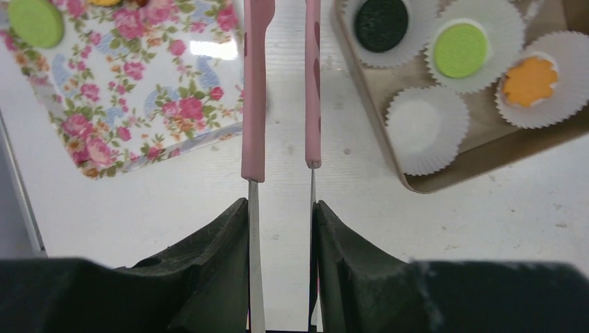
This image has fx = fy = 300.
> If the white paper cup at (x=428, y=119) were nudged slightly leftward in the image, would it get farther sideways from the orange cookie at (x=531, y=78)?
yes
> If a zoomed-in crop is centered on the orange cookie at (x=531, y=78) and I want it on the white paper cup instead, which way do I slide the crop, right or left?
left
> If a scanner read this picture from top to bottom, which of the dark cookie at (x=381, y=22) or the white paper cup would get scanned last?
the white paper cup
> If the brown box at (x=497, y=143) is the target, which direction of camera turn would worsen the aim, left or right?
left
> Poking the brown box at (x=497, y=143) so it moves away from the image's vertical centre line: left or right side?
left
